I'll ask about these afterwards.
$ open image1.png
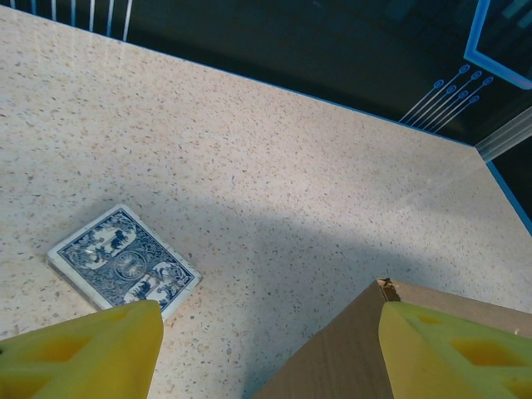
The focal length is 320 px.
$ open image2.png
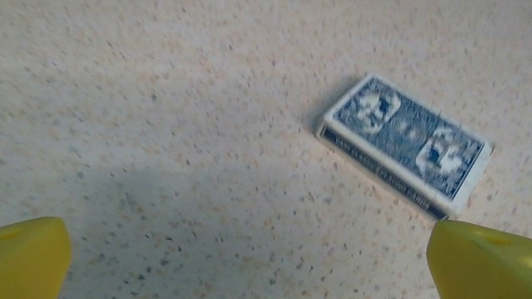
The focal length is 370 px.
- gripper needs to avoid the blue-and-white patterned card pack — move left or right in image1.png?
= right
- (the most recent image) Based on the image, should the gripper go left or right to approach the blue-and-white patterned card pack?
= right
